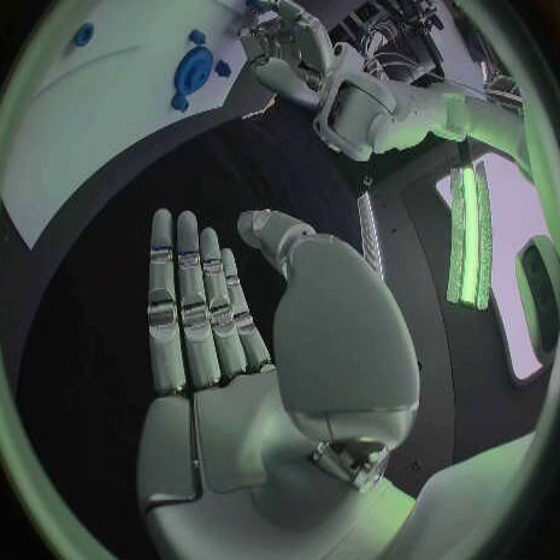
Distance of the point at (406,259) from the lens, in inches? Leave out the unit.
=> 57.0
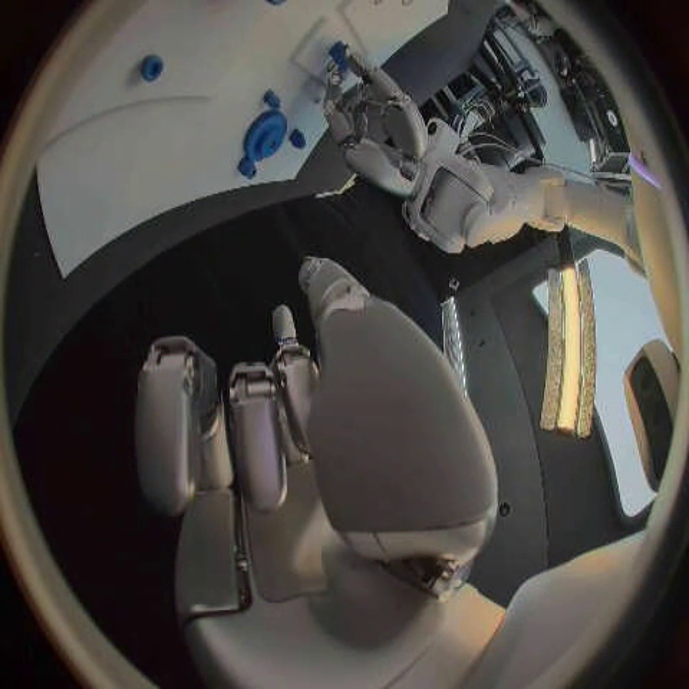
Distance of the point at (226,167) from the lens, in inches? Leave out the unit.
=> 7.2
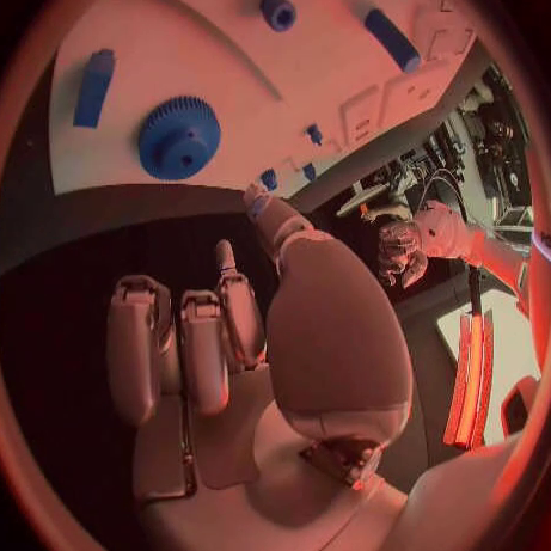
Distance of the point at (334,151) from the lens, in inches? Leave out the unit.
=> 9.5
